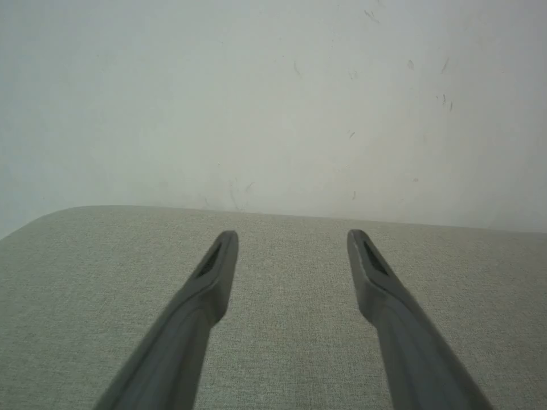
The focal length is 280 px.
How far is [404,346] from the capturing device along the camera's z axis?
0.06 metres

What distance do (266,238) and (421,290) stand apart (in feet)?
0.66

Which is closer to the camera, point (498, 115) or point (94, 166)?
point (498, 115)

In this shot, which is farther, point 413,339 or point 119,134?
point 119,134

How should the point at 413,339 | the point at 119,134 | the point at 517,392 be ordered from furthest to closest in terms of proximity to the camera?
the point at 119,134 > the point at 517,392 > the point at 413,339

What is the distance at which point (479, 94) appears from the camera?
0.48 m

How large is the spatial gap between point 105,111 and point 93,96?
31mm

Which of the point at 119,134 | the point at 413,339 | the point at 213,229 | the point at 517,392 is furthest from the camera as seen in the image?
the point at 119,134

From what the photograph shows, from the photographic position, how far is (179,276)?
31.6 cm

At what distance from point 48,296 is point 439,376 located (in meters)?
0.35

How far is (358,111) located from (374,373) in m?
0.44

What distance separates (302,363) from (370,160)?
435 millimetres

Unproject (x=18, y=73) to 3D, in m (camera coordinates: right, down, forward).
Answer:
(-0.467, -0.241, 0.535)

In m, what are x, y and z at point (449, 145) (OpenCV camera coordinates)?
(0.353, -0.120, 0.532)

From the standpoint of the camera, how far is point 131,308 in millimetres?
275

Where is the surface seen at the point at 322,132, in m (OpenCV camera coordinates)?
(0.094, -0.141, 0.541)

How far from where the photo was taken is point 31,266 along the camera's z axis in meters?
0.34

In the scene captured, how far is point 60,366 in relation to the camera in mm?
226

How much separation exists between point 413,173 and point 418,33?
26.1cm

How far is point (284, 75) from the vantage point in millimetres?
501

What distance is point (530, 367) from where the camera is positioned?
21.5 centimetres

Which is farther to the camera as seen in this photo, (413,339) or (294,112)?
(294,112)

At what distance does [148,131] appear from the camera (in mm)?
568
